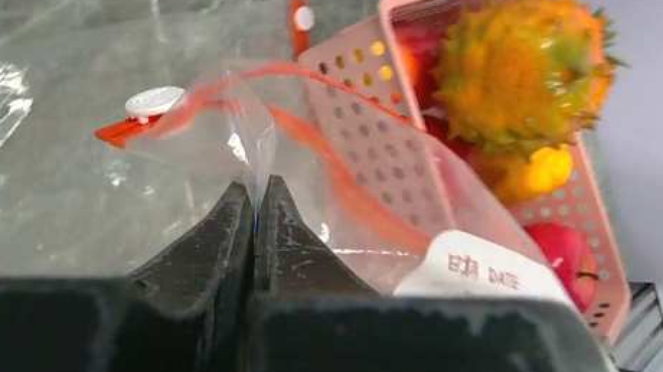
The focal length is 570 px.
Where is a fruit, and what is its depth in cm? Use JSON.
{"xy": [564, 245], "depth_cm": 43.3}
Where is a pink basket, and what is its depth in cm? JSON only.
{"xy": [362, 55], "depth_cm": 32.8}
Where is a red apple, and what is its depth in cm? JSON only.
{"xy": [420, 43], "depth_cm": 36.5}
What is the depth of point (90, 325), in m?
0.034
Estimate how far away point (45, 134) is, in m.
0.261
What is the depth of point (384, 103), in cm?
32.5
